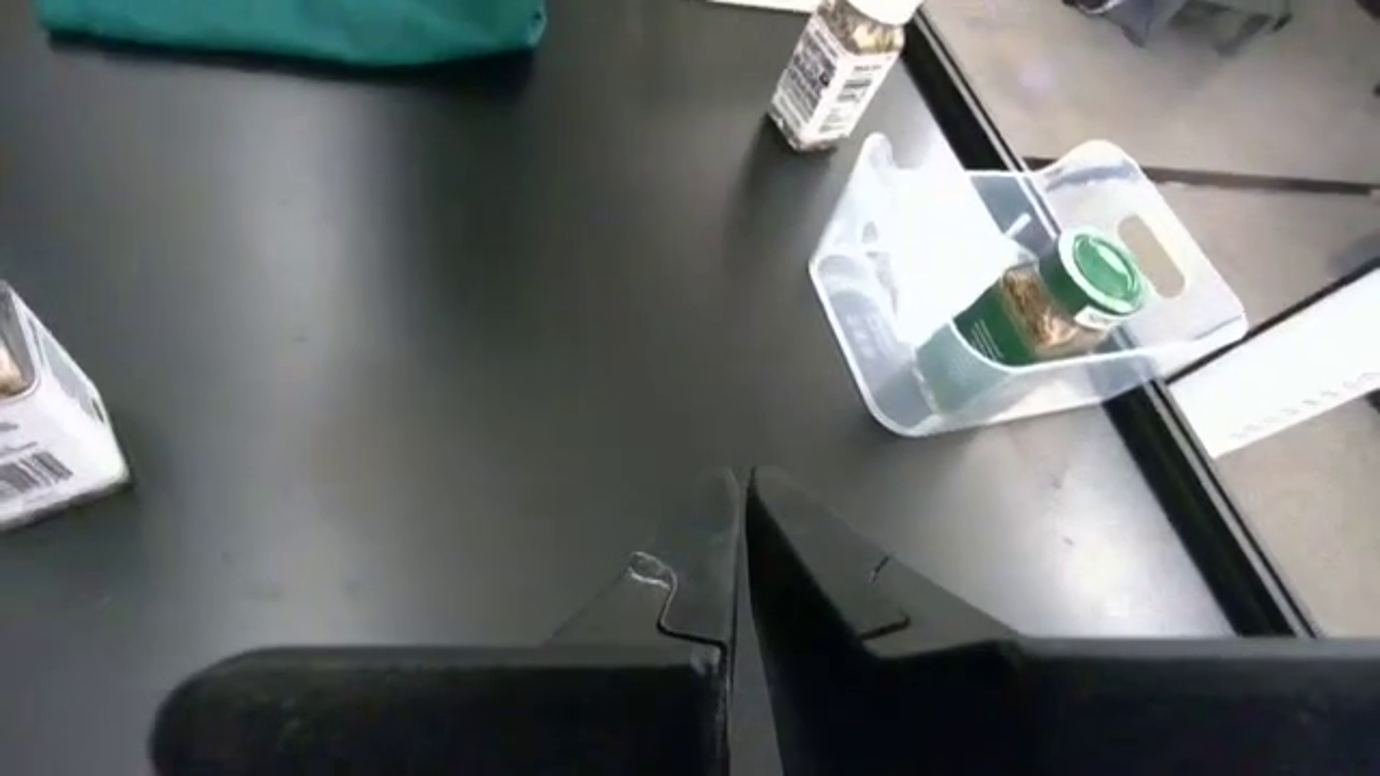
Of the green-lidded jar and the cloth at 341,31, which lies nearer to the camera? The green-lidded jar
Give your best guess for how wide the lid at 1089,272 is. 4.0 cm
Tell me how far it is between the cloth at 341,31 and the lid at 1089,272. 38.6 cm
